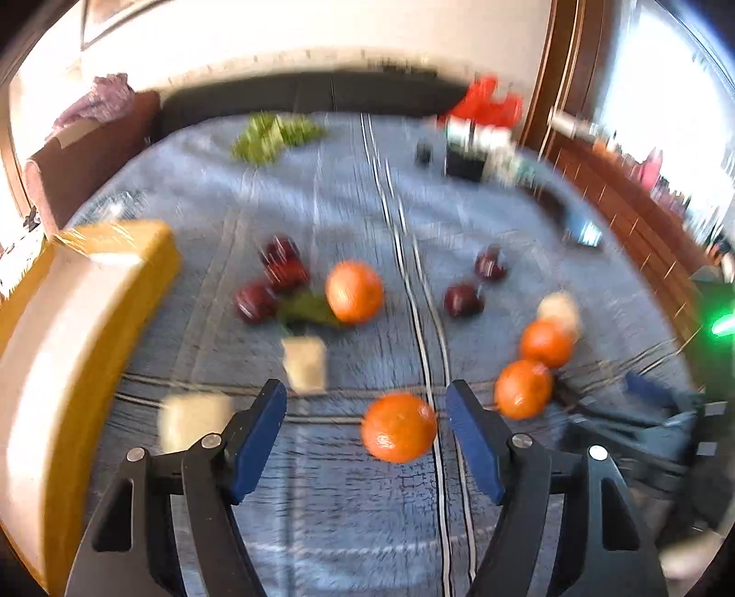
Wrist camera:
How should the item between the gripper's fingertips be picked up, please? Gently, without squeezing too hard.
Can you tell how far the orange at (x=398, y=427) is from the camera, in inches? 4.6 inches, roughly.
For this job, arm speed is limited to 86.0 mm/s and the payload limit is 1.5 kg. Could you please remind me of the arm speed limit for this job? 86.0 mm/s
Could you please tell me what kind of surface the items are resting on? They are on a table covered with a bluish-grey cloth with pale stripes.
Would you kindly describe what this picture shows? A two-fingered gripper is above a cloth-covered table with orange fruits, dark red round items, pale blocks, leafy greens and a yellow-edged container at the left.
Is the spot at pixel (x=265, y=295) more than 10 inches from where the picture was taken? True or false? false
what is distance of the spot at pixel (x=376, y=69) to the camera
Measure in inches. 42.7 inches or so.
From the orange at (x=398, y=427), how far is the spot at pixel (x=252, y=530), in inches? Approximately 3.5 inches.
